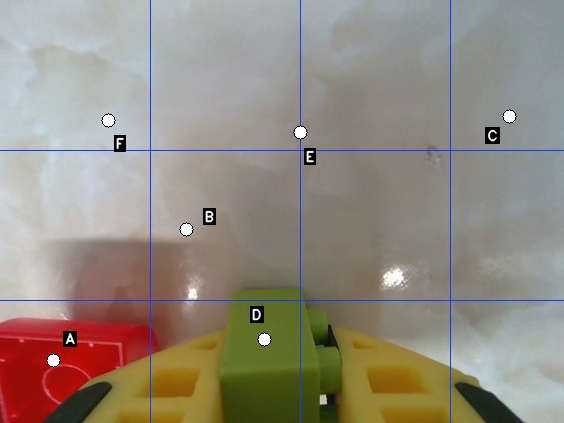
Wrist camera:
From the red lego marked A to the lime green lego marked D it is 0.050 meters.
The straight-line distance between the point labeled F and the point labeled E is 0.048 meters.
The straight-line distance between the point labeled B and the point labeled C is 0.086 meters.
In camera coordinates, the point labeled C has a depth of 0.083 meters.
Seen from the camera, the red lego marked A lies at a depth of 0.080 meters.
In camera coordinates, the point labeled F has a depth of 0.086 meters.
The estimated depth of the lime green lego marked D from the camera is 0.075 meters.
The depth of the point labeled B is 0.093 meters.
